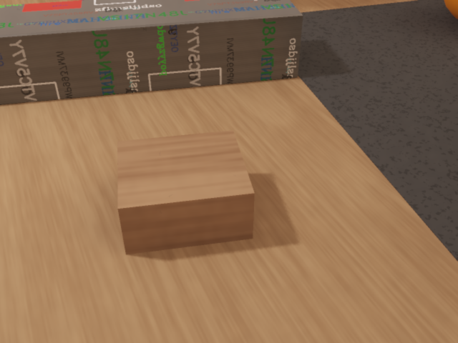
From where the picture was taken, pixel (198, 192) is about 17.6 centimeters away.
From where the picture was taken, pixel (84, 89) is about 27.0 centimeters away.
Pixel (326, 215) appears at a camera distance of 19.9 centimeters.
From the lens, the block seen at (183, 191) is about 17.6 centimeters away.
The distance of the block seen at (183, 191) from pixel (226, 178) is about 1.7 centimeters.
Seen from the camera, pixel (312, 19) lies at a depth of 36.4 centimeters.
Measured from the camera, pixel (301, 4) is 38.9 centimeters away.
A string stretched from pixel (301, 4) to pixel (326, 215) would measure 24.0 centimeters.
